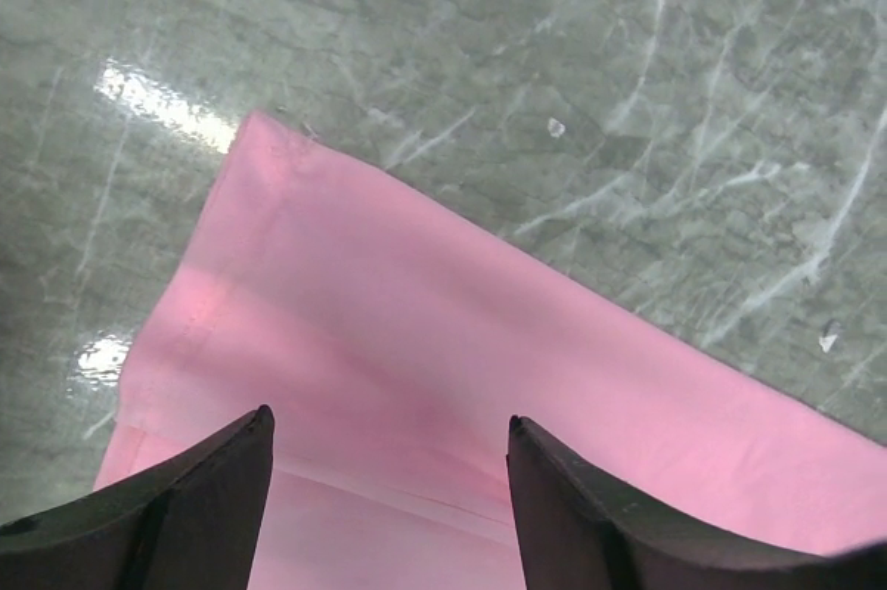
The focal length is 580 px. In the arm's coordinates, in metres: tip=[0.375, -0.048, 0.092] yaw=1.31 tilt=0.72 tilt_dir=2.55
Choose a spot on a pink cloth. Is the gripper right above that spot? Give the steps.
Pink cloth: at (331, 298)
Spot straight below the gripper: (344, 362)
Error right in the image ≈ -0.005 m
Error up in the image ≈ 0.026 m
Image right, in the arm's axes = (cos(yaw), sin(yaw)) = (cos(1.31), sin(1.31)) = (0.258, 0.966)
Image up, in the arm's axes = (-sin(yaw), cos(yaw)) = (-0.966, 0.258)
Move = error right × image right + error up × image up = -0.005 × (0.258, 0.966) + 0.026 × (-0.966, 0.258) = (-0.026, 0.002) m
New position = tip + move = (0.375, -0.048) + (-0.026, 0.002) = (0.349, -0.046) m
Distance to move = √((-0.026)² + 0.002²) = 0.026 m
Lined up (within 0.02 m)? 0.026 ≥ 0.02, so no
